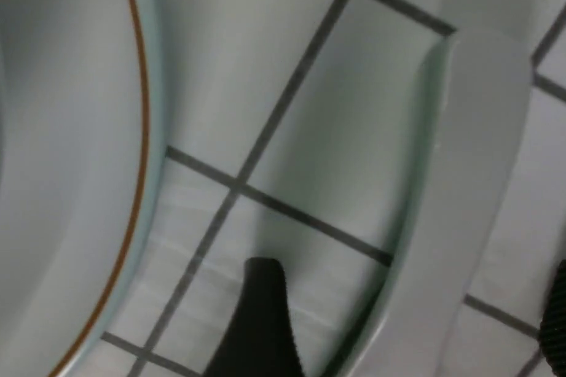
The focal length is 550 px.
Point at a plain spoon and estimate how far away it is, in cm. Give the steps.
Location: (471, 167)
Opposite edges: (411, 201), (491, 228)
Apparent size = sqrt((491 - 411)^2 + (228 - 201)^2) = 84 px
True size: about 1.7 cm
Depth = focal length * true size / apparent size = 550 * 1.7 / 84 = 11.1 cm
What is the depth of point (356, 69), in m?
0.104
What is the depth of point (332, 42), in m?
0.103
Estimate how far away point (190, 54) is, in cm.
10.4
